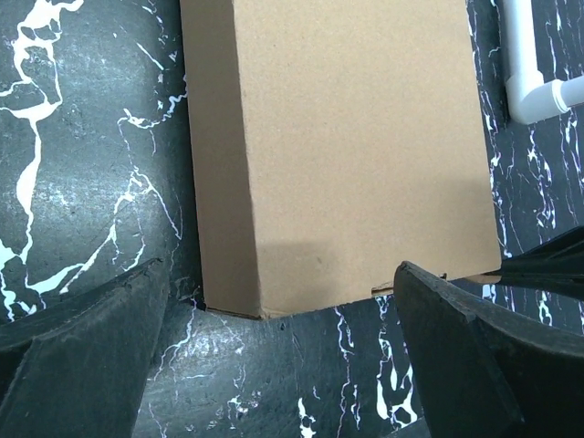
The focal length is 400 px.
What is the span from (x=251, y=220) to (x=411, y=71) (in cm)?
13.6

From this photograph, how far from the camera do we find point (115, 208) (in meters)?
0.184

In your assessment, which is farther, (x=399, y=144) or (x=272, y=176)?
(x=399, y=144)

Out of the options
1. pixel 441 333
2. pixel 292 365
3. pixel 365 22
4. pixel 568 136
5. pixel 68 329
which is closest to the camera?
pixel 68 329

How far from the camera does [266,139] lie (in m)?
0.163

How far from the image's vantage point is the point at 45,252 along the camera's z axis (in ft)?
0.543

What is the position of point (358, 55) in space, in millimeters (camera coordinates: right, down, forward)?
(33, -83, 200)

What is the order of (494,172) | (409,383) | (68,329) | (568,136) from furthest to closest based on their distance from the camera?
(568,136) → (494,172) → (409,383) → (68,329)

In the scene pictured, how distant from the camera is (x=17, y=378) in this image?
65 millimetres

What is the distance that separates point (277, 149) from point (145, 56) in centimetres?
9.5

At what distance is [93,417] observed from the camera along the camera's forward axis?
0.300 feet

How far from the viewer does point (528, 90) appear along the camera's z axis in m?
0.396

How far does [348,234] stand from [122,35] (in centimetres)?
14.9

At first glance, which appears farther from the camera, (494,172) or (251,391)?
(494,172)

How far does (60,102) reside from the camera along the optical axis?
17.6 centimetres

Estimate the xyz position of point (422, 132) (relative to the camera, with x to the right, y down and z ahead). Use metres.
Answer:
(0.073, -0.048, 0.222)

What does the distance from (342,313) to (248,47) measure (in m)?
0.169

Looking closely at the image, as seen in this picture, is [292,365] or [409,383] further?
[409,383]

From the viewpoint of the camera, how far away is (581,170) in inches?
20.52

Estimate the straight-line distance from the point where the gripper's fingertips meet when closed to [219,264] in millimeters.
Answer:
41

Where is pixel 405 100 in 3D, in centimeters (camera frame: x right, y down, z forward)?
(6.2, -6.5, 21.7)

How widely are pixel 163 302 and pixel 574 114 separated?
599mm

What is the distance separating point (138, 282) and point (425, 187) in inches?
6.30

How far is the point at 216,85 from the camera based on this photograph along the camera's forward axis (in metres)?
0.177

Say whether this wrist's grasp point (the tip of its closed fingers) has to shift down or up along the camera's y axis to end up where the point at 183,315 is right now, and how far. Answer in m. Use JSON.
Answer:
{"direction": "down", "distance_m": 0.029}

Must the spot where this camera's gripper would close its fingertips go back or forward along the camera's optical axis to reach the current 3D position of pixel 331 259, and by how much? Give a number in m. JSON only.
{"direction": "forward", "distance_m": 0.026}

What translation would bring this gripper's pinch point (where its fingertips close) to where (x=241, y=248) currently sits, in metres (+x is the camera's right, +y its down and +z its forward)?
(-0.016, -0.007, 0.014)
